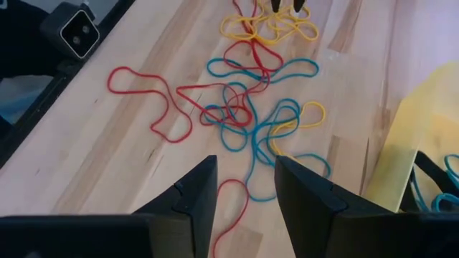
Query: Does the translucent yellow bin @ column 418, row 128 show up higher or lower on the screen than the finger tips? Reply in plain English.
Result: In the picture, the translucent yellow bin @ column 418, row 128 appears higher than the finger tips.
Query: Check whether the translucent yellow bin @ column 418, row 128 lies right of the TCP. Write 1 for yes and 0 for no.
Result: 1
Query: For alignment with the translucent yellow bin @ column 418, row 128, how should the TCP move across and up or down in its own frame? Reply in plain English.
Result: Aligning the claw with the translucent yellow bin @ column 418, row 128 in the gripper's own frame takes 0.177 m to the right and 0.025 m down.
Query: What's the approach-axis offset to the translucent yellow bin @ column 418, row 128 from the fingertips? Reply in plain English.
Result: The approach-axis offset between the TCP and the translucent yellow bin @ column 418, row 128 is 0.118 m.
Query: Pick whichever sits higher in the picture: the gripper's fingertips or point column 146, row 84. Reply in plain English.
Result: Point column 146, row 84 is higher in the picture.
